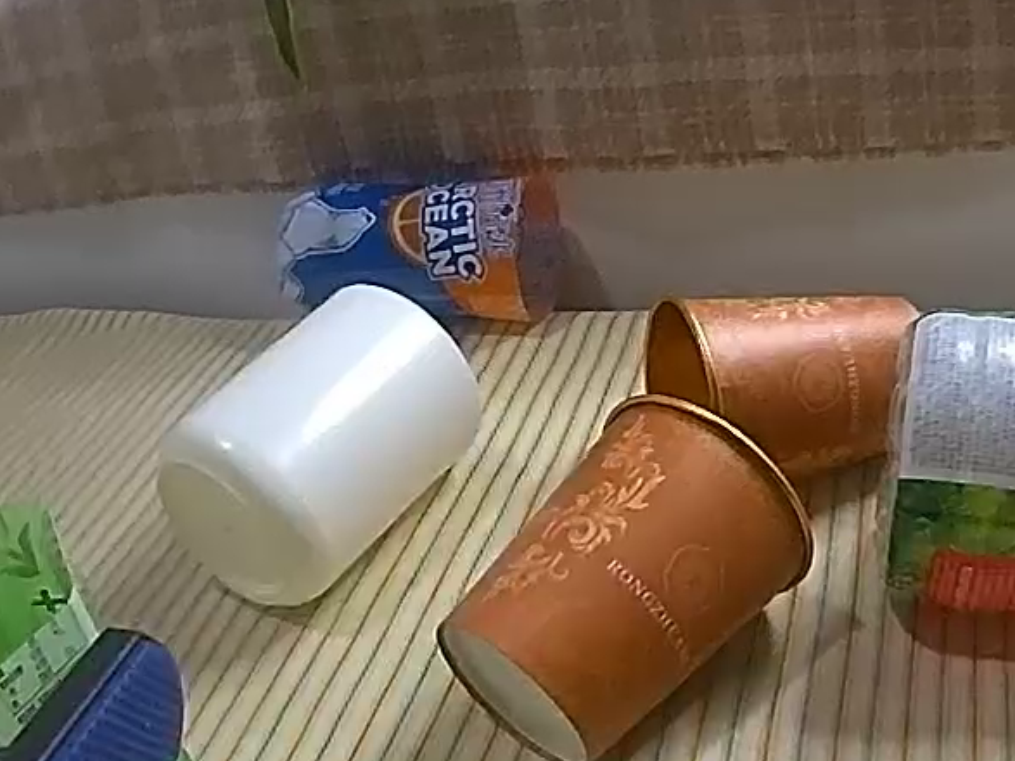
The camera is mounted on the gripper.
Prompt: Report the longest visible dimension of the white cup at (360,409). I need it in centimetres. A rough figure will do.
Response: 11 centimeters

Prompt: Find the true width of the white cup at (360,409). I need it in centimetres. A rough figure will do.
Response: 7 centimeters

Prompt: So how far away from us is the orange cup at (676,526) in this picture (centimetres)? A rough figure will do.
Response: 26 centimeters

